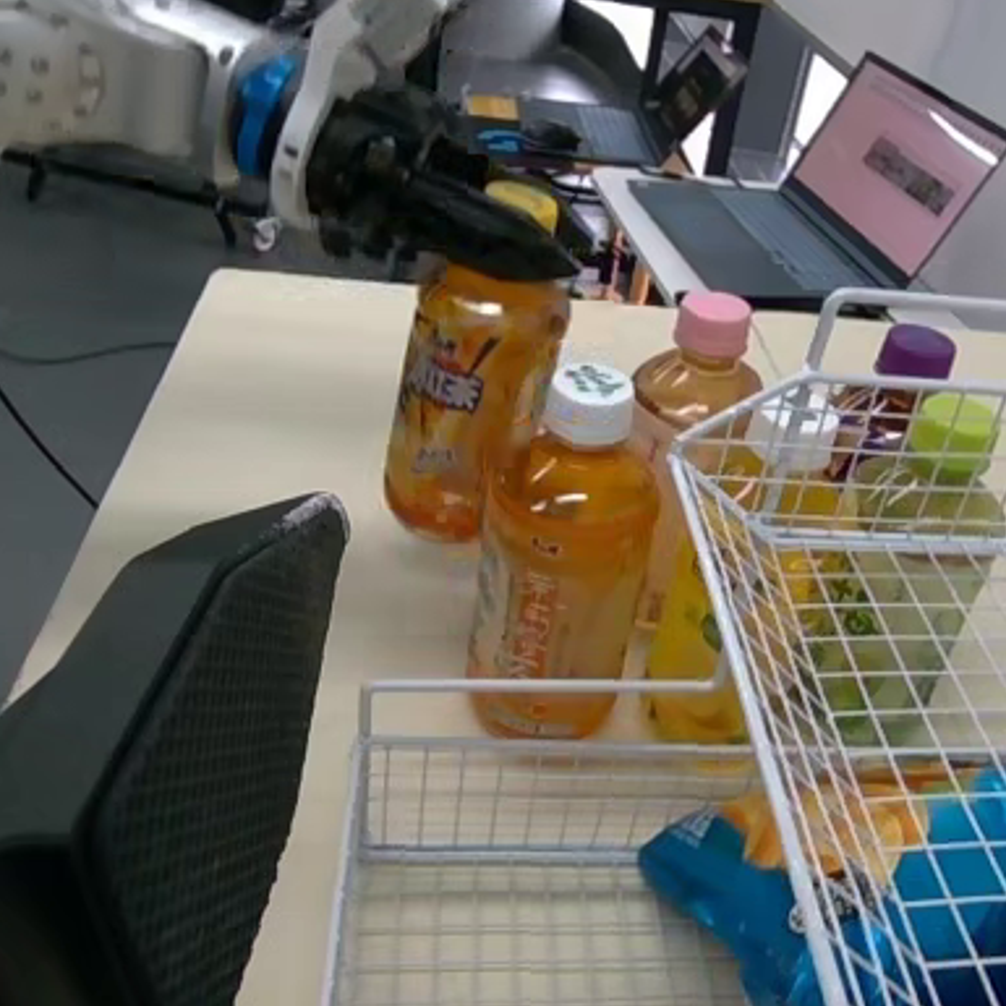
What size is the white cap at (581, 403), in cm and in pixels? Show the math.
Real size ≈ 3.2 cm
Edges: (546, 398), (634, 411)
Apparent size = sqrt((634 - 546)^2 + (411 - 398)^2) = 89 px
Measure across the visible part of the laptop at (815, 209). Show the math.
Real size ≈ 33.9 cm
Edges: (711, 267), (983, 117)
Apparent size = sqrt((983 - 711)^2 + (267 - 117)^2) = 311 px
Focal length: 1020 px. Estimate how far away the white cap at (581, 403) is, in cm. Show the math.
Depth = focal length * real size / apparent size = 1020 * 3.2 / 89 = 36.7 cm
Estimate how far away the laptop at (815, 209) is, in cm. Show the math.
Depth = focal length * real size / apparent size = 1020 * 33.9 / 311 = 111.2 cm
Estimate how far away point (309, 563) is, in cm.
9.0
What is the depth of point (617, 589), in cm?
39.0
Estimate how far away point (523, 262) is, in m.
0.38
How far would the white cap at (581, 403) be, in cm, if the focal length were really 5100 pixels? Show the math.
Depth = focal length * real size / apparent size = 5100 * 3.2 / 89 = 183.4 cm
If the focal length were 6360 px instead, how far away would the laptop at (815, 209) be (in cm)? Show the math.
Depth = focal length * real size / apparent size = 6360 * 33.9 / 311 = 693.3 cm
